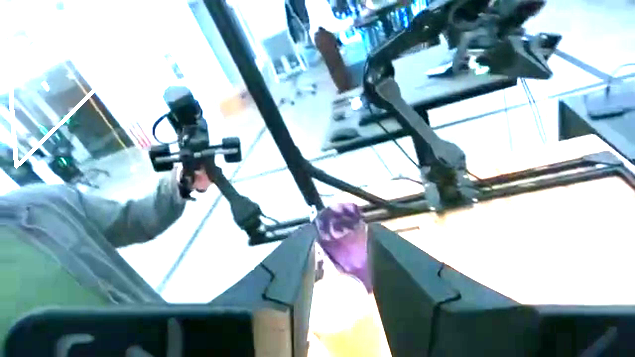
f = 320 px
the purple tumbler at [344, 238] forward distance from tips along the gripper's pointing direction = 14.0 inches
